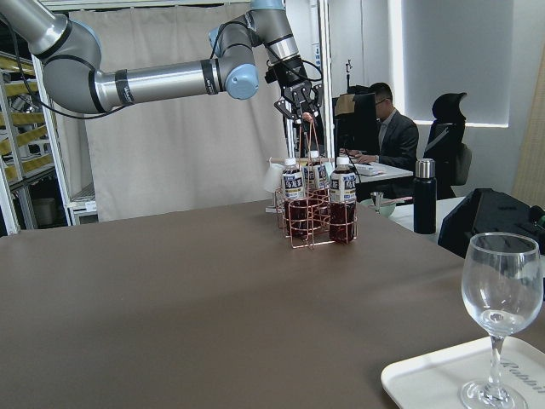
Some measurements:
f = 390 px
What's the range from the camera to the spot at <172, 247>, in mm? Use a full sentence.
Along the camera's viewing axis, the spot at <172, 247> is 1091 millimetres out.

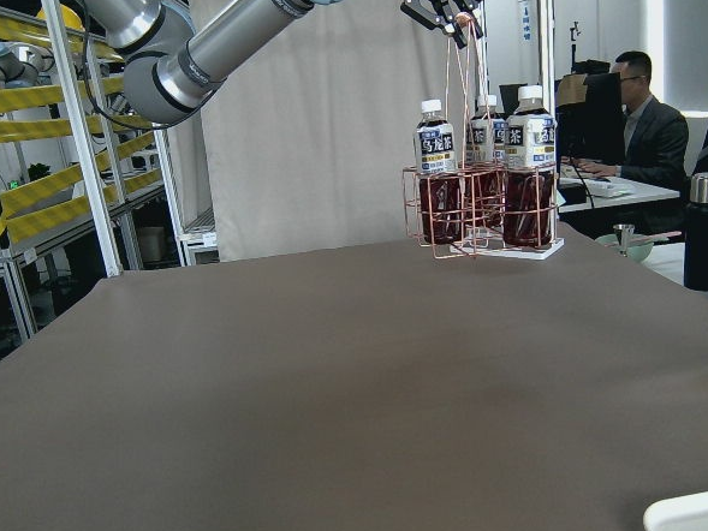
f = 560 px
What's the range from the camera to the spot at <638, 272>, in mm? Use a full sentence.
Along the camera's viewing axis, the spot at <638, 272> is 1043 millimetres out.

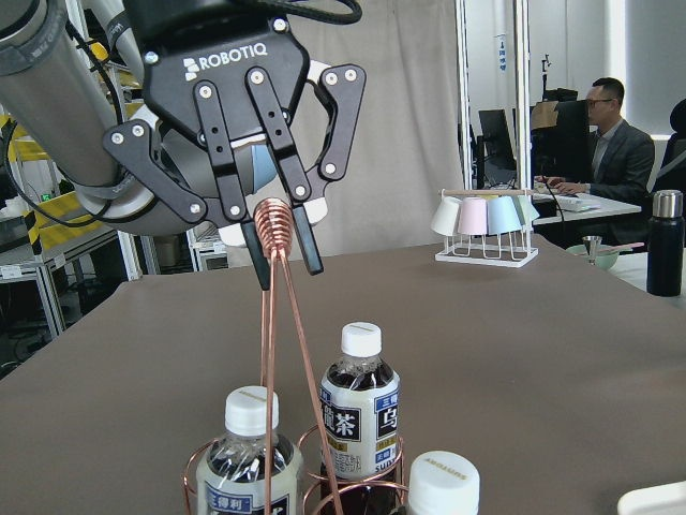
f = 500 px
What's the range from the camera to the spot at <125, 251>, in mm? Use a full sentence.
Along the camera's viewing axis, the spot at <125, 251> is 1432 millimetres out.

